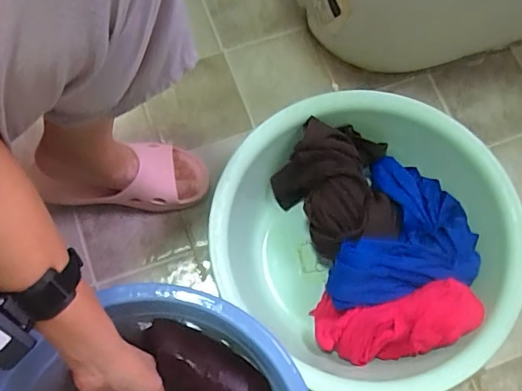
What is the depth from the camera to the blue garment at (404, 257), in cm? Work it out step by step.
Edges: (329, 270), (479, 270)
Real size across the view ≈ 20.0 cm
Size in the image = 479 - 329 = 150 px
Focal length ≈ 500 px
Distance from the camera = focal length * real size / size in the image = 500 * 20.0 / 150 = 66.7 cm
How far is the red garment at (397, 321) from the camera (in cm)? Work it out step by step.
Edges: (314, 332), (484, 313)
Real size across the view ≈ 21.7 cm
Size in the image = sqrt((484 - 314)^2 + (332 - 313)^2) = 171 px
Distance from the camera = focal length * real size / size in the image = 500 * 21.7 / 171 = 63.5 cm
